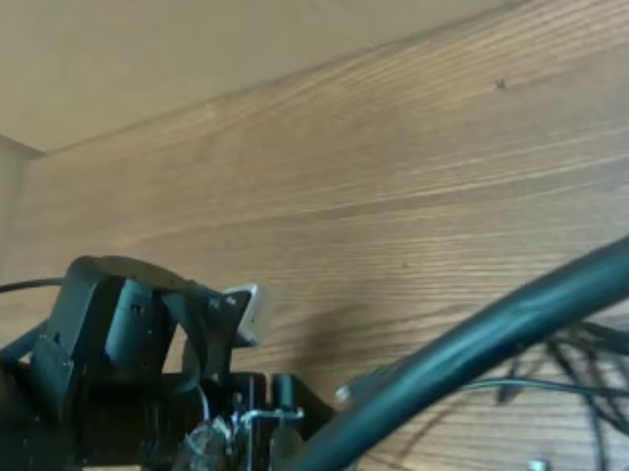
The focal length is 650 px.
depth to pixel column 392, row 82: 24.4 inches
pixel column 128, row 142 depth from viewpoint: 35.4 inches
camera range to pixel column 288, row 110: 27.6 inches
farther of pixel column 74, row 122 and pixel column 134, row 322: Pixel column 74, row 122
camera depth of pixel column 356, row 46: 25.5 inches
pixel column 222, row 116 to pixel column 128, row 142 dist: 7.8 inches
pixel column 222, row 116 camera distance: 30.4 inches
